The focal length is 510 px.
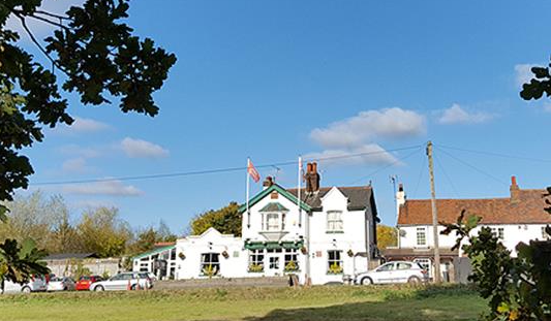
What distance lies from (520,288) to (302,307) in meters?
18.0

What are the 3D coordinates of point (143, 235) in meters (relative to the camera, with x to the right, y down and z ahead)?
(-15.76, 8.98, 65.04)

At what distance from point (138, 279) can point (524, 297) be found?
3685 cm

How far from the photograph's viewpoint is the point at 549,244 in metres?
2.28

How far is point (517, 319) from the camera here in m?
2.40

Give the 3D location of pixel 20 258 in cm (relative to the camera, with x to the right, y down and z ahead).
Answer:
(-162, 62, 355)

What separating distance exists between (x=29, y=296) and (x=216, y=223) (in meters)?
31.0

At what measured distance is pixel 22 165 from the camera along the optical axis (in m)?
3.73

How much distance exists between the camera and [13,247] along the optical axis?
11.7 ft

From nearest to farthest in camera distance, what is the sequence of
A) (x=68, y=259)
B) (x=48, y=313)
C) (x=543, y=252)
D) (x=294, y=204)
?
(x=543, y=252) < (x=48, y=313) < (x=294, y=204) < (x=68, y=259)

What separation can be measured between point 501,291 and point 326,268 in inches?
1438

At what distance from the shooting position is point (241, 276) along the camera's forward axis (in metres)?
39.4

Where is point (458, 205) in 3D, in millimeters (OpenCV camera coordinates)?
(17481, 4331, 47229)

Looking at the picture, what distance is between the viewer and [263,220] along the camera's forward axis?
39988 millimetres

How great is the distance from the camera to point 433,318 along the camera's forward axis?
14346 millimetres

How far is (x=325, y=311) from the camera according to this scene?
1756 cm

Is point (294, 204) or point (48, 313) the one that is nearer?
point (48, 313)

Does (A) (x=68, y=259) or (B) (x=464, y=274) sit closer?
(B) (x=464, y=274)

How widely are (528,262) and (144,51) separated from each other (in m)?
2.60

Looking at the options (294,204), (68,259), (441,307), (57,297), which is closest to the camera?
(441,307)

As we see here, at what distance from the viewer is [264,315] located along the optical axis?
17.3 m

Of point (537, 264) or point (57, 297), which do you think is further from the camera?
point (57, 297)

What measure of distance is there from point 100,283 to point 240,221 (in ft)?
66.8
